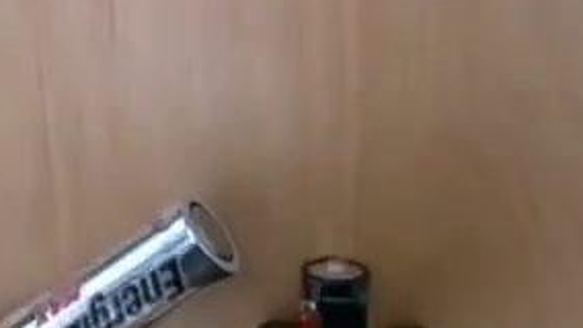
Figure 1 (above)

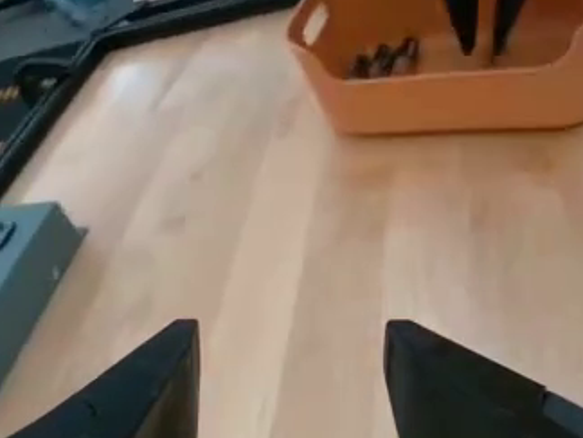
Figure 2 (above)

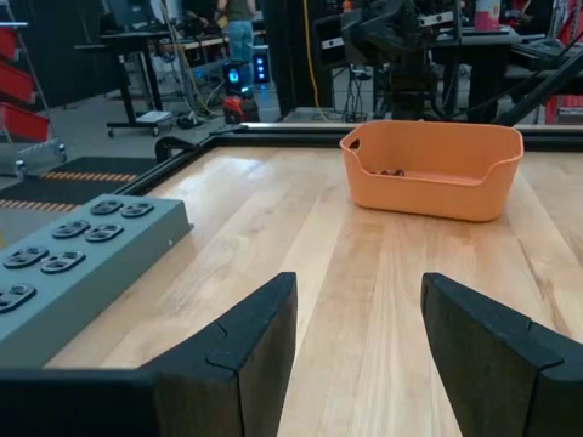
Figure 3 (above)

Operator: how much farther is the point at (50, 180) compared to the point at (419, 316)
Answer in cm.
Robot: 282.8
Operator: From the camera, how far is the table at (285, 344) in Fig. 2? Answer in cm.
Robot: 30.1
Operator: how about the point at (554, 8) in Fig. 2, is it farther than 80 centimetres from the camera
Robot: Nope.
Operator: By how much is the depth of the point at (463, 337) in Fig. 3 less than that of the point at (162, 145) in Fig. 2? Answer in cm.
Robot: 40.8
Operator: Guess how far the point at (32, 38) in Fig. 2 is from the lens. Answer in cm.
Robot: 341.2
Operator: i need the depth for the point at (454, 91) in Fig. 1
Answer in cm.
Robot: 7.9
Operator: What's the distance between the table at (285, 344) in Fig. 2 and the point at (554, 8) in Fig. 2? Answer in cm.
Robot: 29.9
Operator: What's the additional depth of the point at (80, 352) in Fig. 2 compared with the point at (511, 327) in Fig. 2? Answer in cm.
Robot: 6.7
